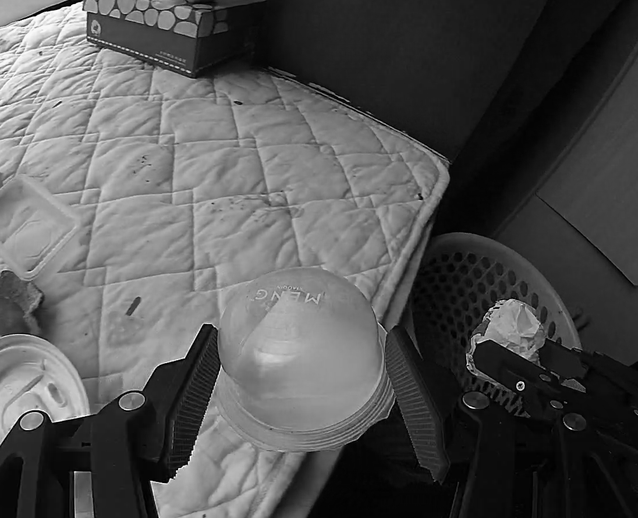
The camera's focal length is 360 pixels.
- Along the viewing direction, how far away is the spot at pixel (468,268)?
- about 43 cm
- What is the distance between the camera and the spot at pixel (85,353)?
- about 18 cm
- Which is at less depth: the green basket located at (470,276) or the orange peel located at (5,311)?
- the orange peel
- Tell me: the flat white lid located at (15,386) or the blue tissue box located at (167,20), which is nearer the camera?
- the flat white lid
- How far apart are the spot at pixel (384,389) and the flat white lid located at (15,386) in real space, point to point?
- about 21 cm
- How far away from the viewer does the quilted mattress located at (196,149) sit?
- about 30 cm
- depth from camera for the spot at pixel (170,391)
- about 8 cm
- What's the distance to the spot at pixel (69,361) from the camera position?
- about 17 cm
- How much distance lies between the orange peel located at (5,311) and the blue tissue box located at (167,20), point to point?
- about 34 cm
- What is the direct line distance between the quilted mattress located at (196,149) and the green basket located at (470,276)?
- about 36 cm
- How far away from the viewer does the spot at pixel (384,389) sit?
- about 12 cm
